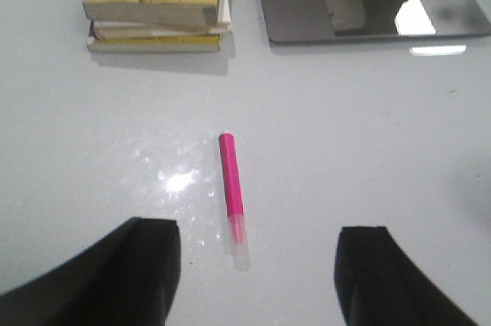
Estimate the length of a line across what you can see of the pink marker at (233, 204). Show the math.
Physical size ≈ 13.6 cm
Endpoints: (226, 132), (241, 268)
Size in the image = sqrt((241 - 226)^2 + (268 - 132)^2) = 137 px
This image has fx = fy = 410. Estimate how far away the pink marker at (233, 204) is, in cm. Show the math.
Distance = focal length * physical size / size in the image = 410 * 13.6 / 137 = 40.7 cm
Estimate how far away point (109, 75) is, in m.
0.47
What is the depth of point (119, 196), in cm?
39.4
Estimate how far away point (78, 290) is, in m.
0.07
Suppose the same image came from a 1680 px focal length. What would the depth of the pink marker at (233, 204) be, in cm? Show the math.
Distance = focal length * physical size / size in the image = 1680 * 13.6 / 137 = 166.8 cm
